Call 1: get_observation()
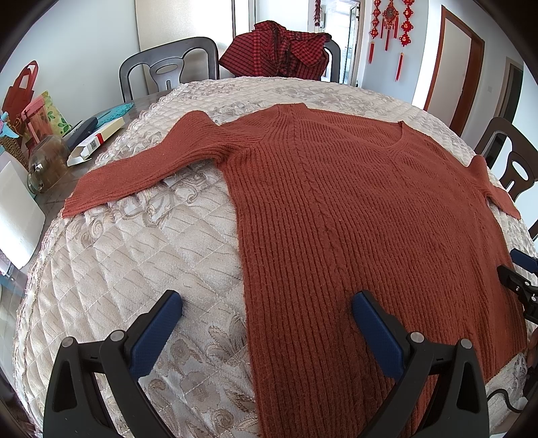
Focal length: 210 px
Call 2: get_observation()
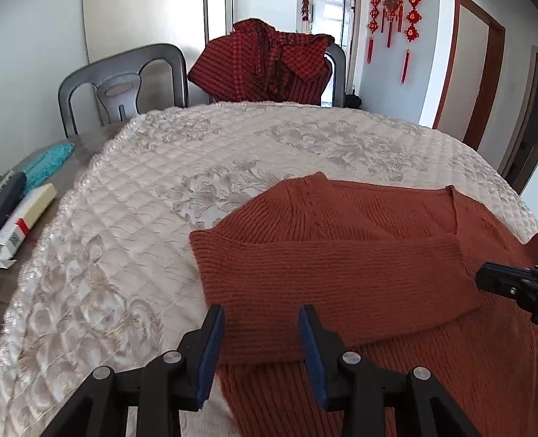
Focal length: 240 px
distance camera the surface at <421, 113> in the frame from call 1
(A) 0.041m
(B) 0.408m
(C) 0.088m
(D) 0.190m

(B)

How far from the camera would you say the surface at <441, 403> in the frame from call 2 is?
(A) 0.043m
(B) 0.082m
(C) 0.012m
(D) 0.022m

(A)

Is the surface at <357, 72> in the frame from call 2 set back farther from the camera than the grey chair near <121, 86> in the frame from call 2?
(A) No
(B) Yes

(B)

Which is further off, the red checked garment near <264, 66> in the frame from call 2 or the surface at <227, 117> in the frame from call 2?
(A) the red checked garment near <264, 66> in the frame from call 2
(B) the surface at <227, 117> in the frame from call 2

(A)

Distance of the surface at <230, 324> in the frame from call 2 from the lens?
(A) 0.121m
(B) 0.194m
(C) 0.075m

(A)

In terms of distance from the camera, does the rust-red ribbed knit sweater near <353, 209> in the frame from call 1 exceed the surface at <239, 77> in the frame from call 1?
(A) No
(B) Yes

(A)

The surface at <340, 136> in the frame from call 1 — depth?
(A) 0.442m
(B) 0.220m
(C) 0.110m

(B)

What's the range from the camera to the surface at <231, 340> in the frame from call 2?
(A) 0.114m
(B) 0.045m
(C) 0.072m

(A)

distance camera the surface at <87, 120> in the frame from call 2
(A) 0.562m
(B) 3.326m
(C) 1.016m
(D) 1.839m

(A)

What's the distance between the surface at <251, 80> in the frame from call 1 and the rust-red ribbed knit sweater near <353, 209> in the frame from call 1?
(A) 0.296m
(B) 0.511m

(B)

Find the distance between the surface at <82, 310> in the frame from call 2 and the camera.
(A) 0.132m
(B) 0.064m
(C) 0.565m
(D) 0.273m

(A)

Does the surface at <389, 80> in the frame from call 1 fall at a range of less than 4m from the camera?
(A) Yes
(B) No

(A)

